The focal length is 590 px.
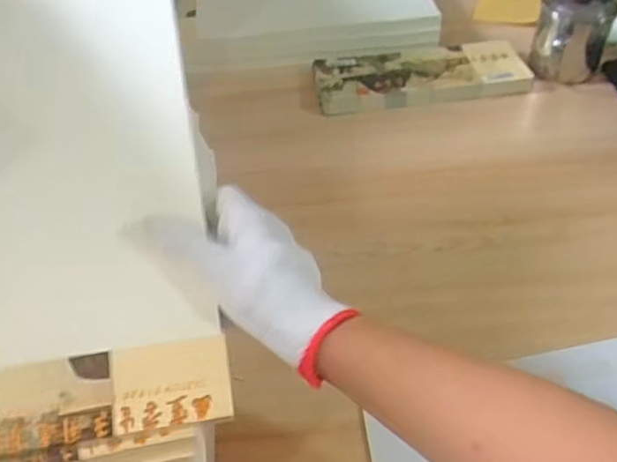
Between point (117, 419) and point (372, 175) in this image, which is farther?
point (372, 175)

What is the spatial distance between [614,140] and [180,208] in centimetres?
55.1

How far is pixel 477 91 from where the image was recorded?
742mm

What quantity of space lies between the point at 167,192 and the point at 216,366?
0.127 metres

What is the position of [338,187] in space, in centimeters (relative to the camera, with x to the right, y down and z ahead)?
(3.3, -4.8, 65.2)

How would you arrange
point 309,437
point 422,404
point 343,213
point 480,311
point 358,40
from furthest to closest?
point 358,40 > point 343,213 > point 480,311 > point 309,437 > point 422,404

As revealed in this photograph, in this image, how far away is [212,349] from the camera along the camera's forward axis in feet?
1.095

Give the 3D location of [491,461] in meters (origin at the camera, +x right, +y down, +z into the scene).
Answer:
(0.088, 0.111, 0.285)

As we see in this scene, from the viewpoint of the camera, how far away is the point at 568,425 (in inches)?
10.66

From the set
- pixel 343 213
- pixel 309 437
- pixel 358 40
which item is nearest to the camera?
pixel 309 437

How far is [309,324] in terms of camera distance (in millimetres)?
330

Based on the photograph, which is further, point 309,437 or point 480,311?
point 480,311

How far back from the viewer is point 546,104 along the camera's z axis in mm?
757

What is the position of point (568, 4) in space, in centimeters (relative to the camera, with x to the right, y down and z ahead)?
(31.6, -27.5, 71.9)

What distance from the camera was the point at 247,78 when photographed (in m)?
0.763

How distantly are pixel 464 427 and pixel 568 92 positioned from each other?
60.4 centimetres

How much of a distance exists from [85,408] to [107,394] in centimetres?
1.3

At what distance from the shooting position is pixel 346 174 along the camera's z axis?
0.665 metres

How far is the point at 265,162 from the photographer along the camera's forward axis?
686 millimetres

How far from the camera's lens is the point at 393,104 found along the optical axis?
0.726m

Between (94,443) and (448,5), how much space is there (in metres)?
0.796

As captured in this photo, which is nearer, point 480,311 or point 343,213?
point 480,311

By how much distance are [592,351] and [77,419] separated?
1.331 feet
